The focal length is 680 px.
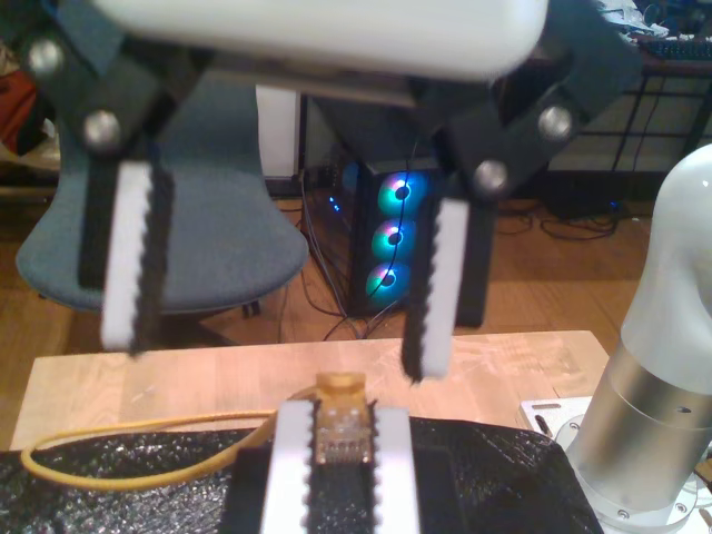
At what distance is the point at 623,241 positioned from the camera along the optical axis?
2.32m

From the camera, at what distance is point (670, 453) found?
21.00 inches

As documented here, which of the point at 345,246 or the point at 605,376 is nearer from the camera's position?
the point at 605,376

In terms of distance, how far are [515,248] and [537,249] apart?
0.244 ft

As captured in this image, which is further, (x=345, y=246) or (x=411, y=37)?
(x=345, y=246)

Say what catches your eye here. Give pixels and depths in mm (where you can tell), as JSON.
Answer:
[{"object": "lit computer case", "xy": [395, 238], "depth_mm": 1721}, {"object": "chair", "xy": [201, 234], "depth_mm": 1329}, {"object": "plug", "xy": [339, 427]}]

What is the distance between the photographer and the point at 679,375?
49.1cm

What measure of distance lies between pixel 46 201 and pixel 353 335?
110.6cm

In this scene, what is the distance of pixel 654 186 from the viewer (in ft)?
8.21

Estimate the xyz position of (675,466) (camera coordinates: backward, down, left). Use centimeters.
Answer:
(-54.4, 15.4, -25.3)

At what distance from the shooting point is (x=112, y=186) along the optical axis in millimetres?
134

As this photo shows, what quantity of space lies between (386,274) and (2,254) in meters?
1.09

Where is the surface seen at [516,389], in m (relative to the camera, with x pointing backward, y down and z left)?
(-0.700, 0.121, -0.164)

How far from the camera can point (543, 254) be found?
221.7cm

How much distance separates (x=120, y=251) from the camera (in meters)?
0.14

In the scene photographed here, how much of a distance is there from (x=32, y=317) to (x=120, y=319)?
5.836 feet

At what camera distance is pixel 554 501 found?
1.653ft
